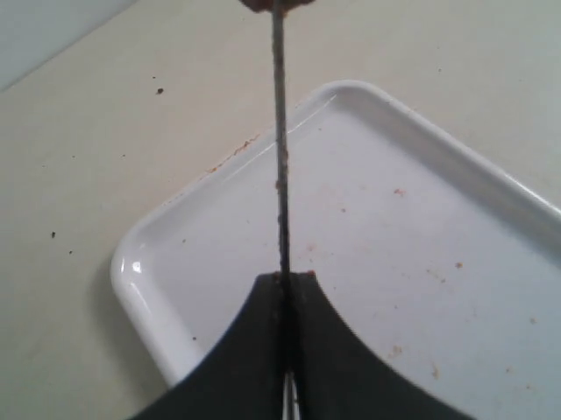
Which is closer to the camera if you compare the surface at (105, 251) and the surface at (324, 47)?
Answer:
surface at (105, 251)
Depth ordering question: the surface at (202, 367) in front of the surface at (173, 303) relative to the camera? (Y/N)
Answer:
Y
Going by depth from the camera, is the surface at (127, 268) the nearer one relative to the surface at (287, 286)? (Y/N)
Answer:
N
